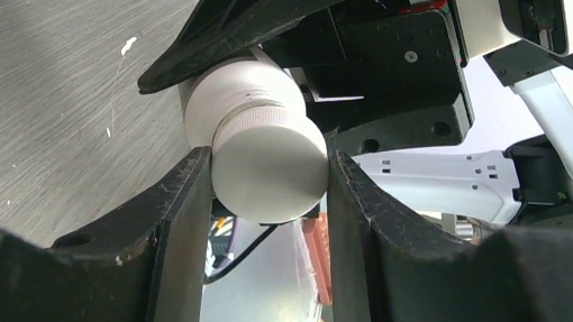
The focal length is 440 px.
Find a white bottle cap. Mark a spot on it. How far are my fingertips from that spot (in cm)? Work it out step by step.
Where the fingertips would meet: at (265, 158), depth: about 14.9 cm
White bottle cap: at (270, 167), depth: about 13.6 cm
Forward = object depth - fingertip depth = 13.6 - 14.9 = -1.3 cm
Right of the fingertips: about 0.2 cm
Down from the fingertips: about 0.1 cm
Straight-line distance = sqrt(forward^2 + right^2 + down^2) = sqrt((-1.3)^2 + 0.2^2 + 0.1^2) = 1.3 cm
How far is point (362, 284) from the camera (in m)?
0.076
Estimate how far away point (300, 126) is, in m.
0.136
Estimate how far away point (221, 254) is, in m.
0.551
